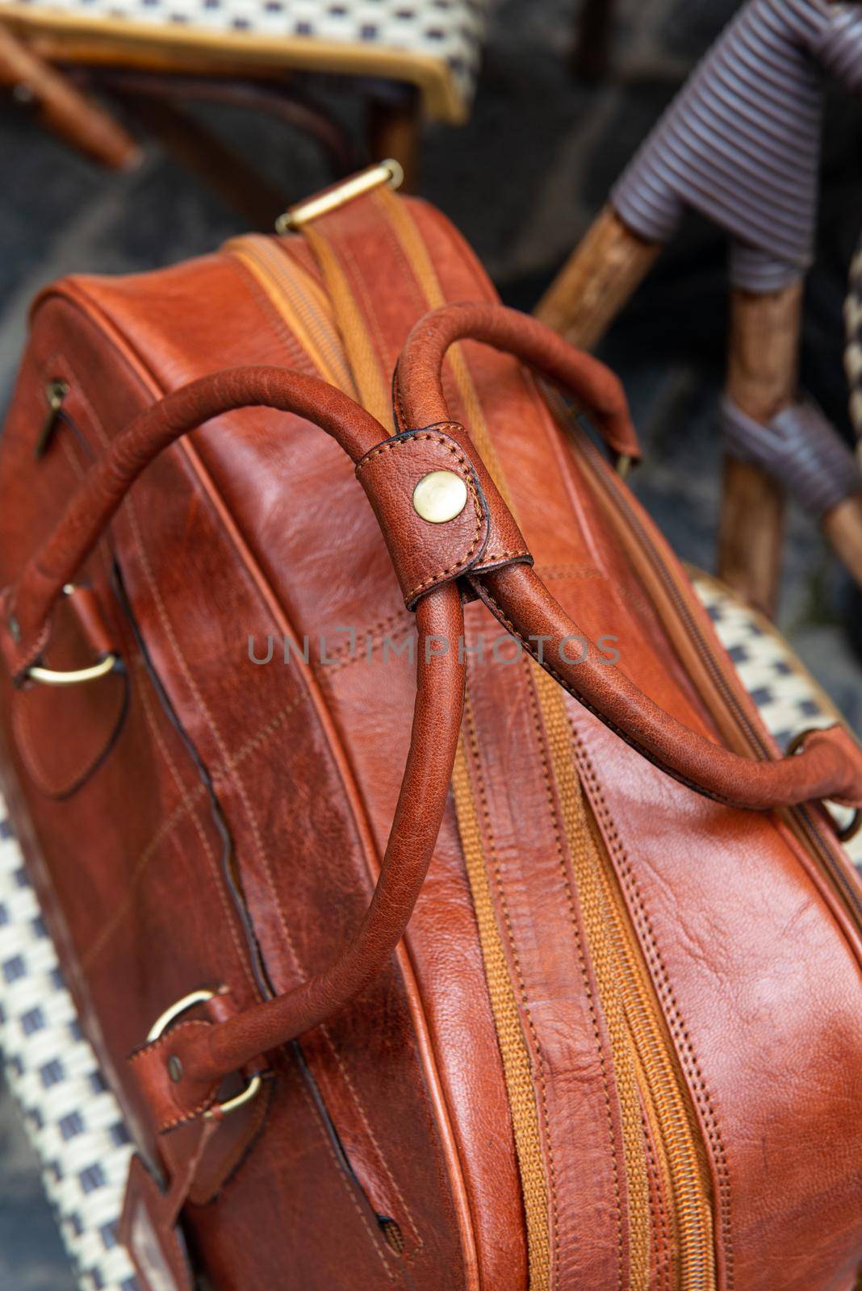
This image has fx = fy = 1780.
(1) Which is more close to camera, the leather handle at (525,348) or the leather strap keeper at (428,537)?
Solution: the leather strap keeper
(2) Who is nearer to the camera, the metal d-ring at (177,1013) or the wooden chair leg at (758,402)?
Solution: the metal d-ring
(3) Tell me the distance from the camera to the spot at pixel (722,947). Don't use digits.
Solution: sixty-three centimetres
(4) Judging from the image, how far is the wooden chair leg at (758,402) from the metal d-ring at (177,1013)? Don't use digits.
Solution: forty-one centimetres
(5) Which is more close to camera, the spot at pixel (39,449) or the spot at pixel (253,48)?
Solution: the spot at pixel (39,449)
